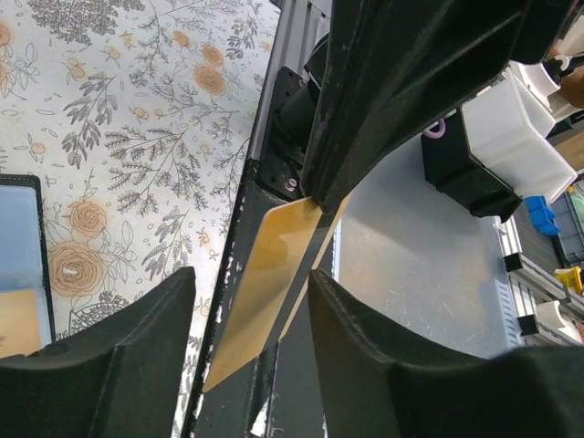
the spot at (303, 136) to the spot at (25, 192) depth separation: 18.4 centimetres
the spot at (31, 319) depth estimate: 22.0 centimetres
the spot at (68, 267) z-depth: 25.9 centimetres
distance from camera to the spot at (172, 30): 42.4 centimetres
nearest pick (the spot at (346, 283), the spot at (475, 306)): The spot at (346, 283)
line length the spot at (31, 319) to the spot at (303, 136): 31.2 centimetres
